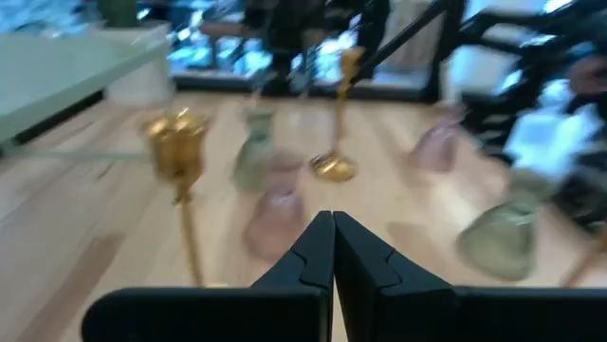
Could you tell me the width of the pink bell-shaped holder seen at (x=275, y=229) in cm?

~4.7 centimeters

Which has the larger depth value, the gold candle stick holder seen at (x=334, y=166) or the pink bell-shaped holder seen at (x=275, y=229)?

the gold candle stick holder

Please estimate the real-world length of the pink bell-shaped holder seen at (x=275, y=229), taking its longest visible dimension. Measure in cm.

~10.5 centimeters

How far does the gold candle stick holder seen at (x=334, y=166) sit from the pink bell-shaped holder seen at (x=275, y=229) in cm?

~16.9 centimeters

